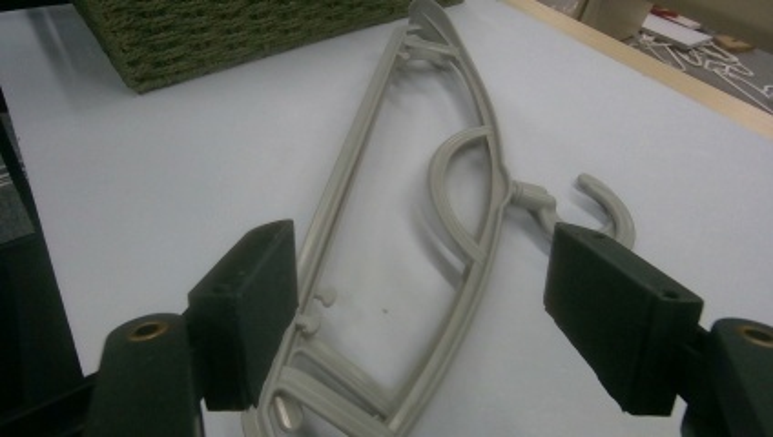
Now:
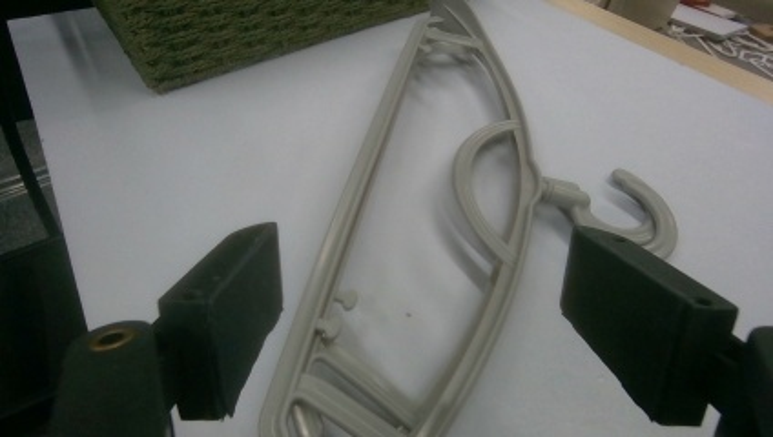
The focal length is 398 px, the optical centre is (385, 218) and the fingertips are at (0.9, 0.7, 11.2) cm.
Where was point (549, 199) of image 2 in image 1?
[518, 202]
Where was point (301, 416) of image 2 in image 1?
[283, 406]
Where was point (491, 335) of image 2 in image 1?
[462, 330]
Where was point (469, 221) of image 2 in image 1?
[443, 222]
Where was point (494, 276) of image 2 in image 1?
[465, 274]
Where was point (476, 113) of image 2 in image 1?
[452, 119]
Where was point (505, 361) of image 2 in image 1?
[475, 353]
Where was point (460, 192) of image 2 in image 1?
[435, 194]
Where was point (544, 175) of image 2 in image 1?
[514, 179]
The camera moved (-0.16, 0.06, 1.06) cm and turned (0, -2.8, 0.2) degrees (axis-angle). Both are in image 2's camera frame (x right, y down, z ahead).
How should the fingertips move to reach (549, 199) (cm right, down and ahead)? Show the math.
Same point in image 1: (518, 202)
Lens distortion: small
Without the rotation = (518, 202) rotated by (0, 2.8, -0.2) degrees = (540, 201)
Disparity in x = 540 − 549 = -9 px, too small to triangulate
Depth ≈ 23.7 cm
Right of the camera = (x − centre x) × depth / focal length = (549 − 385) × 23.7 / 398 = 9.8 cm
Down from the camera = (y − centre y) × depth / focal length = (199 − 218) × 23.7 / 398 = -1.1 cm
Offset = (right, down, depth) − fingertips = (9.8, -1.1, 23.7) − (0.9, 0.7, 11.2) = (8.9, -1.8, 12.5) cm
Between the fingers? no
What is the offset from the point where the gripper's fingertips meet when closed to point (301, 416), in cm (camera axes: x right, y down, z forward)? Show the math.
Same point in image 1: (283, 406)
Lens distortion: small, but the parallax is too slight for a reliable depth
Depth ≈ 14.5 cm
Right of the camera = (x − centre x) × depth / focal length = (301 − 385) × 14.5 / 398 = -3.1 cm
Down from the camera = (y − centre y) × depth / focal length = (416 − 218) × 14.5 / 398 = 7.2 cm
Offset = (right, down, depth) − fingertips = (-3.1, 7.2, 14.5) − (0.9, 0.7, 11.2) = (-4.0, 6.5, 3.3) cm
Between the fingers? no
